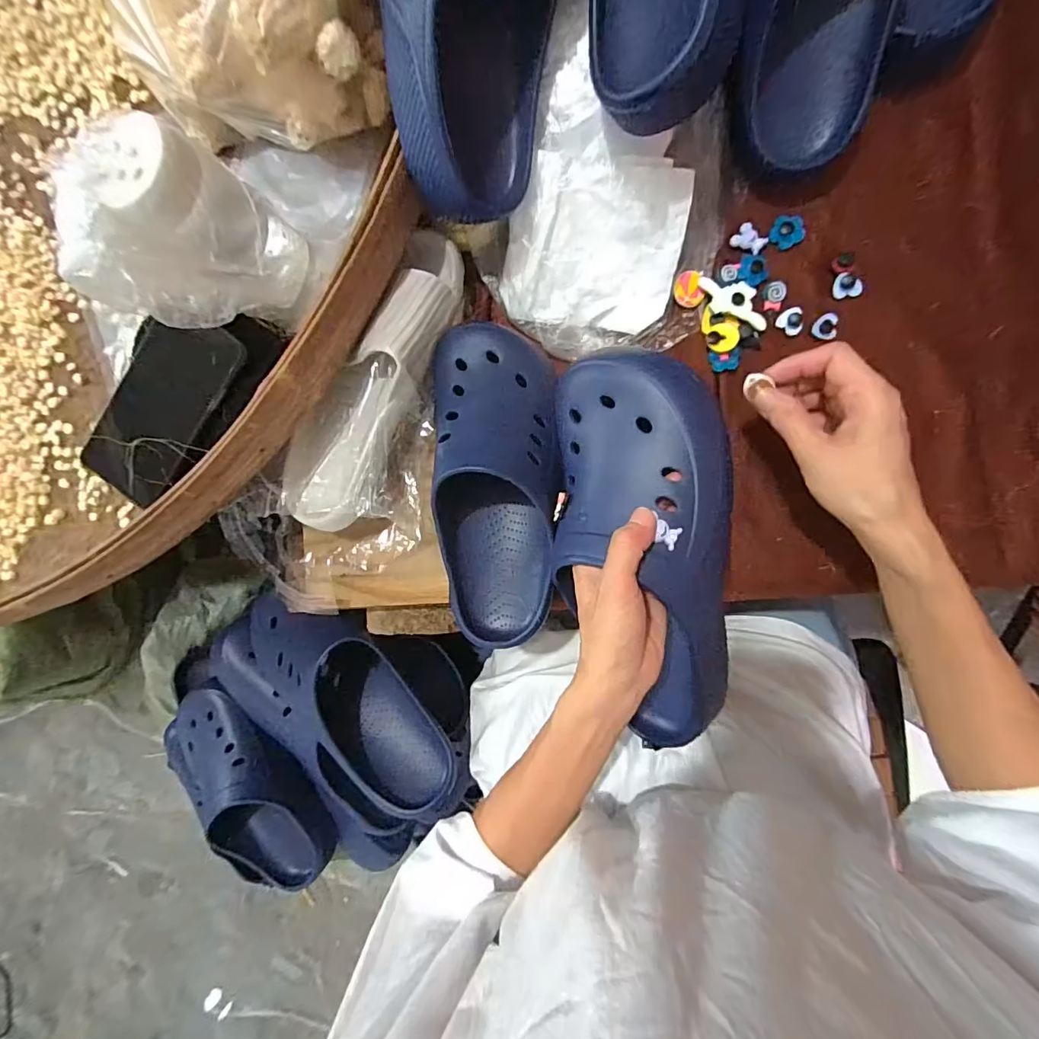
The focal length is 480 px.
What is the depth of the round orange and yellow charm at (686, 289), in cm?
39.4
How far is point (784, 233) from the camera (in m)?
0.385
